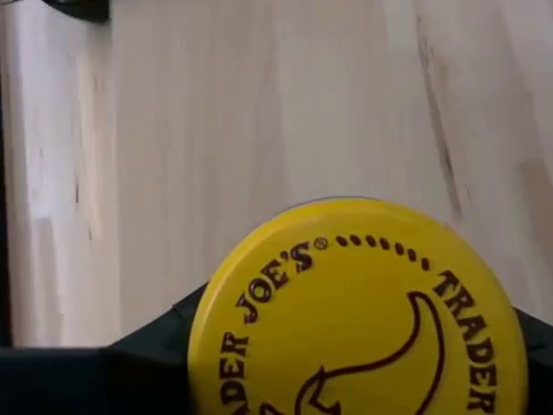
The scene depth at the spot at pixel x=334, y=211 is 6.2 cm.
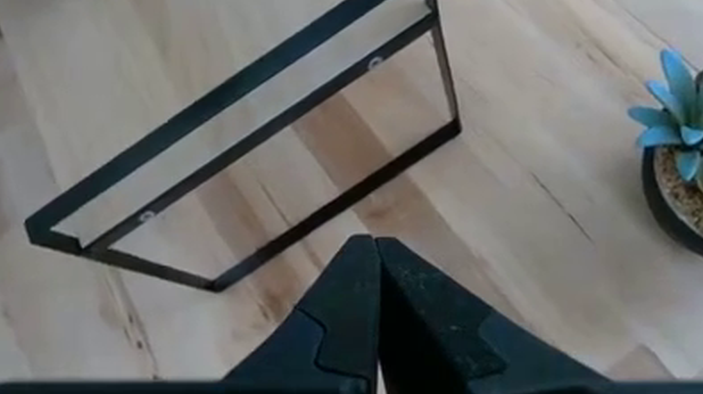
The scene depth at the spot at pixel x=59, y=225 is 24.9 cm.
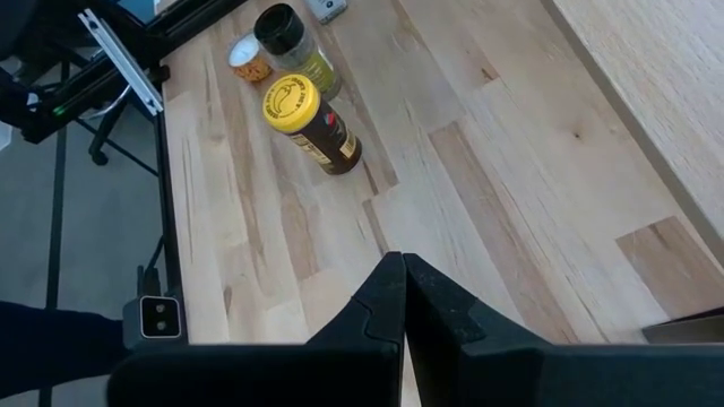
The scene depth at the spot at pixel x=501, y=46 is 36.5 cm.
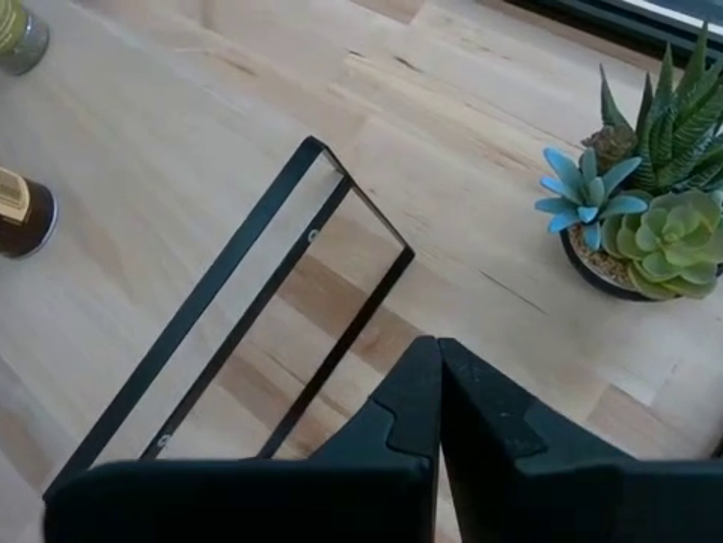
The scene depth at the spot at pixel x=303, y=303 is 40.2 cm.
